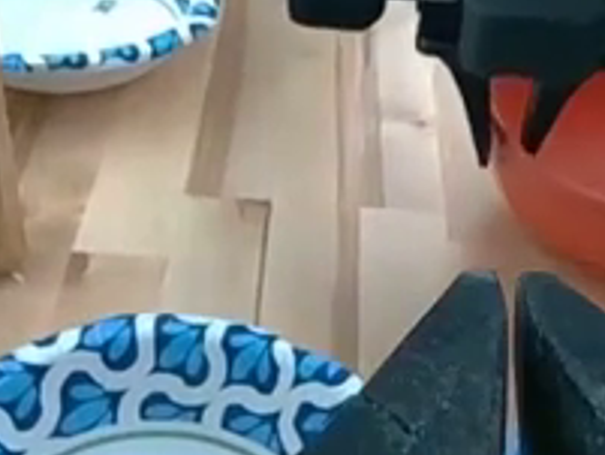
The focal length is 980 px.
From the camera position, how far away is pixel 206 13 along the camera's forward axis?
0.547 m

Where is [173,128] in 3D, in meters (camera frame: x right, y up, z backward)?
(-0.068, 0.054, -0.534)

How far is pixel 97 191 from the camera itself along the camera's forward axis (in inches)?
19.36

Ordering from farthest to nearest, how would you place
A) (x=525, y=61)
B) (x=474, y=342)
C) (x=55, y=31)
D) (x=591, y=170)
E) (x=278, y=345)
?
1. (x=55, y=31)
2. (x=591, y=170)
3. (x=278, y=345)
4. (x=525, y=61)
5. (x=474, y=342)

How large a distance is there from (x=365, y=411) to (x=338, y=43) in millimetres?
548

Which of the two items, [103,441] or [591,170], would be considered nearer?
[103,441]

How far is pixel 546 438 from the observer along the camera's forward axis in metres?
0.087

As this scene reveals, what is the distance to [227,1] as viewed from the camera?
24.93 inches

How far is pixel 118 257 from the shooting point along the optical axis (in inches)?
18.18

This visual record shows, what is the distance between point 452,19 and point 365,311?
0.141 m

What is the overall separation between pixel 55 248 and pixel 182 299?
66mm

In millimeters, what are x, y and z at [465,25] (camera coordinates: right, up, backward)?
(56, 69, -325)

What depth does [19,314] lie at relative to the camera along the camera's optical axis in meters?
0.434

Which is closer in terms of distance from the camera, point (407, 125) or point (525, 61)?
point (525, 61)

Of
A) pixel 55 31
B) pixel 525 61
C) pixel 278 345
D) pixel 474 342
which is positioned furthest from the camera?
pixel 55 31

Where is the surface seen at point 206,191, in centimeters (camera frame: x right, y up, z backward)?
(-4.7, 1.9, -49.8)

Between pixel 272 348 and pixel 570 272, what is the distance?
6.80 inches

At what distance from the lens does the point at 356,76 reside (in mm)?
579

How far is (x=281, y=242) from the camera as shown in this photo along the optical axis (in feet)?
1.555

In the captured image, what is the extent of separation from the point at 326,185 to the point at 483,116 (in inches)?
4.58

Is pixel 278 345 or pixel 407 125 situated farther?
pixel 407 125

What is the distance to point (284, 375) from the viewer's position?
367 mm

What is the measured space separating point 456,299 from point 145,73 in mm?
490
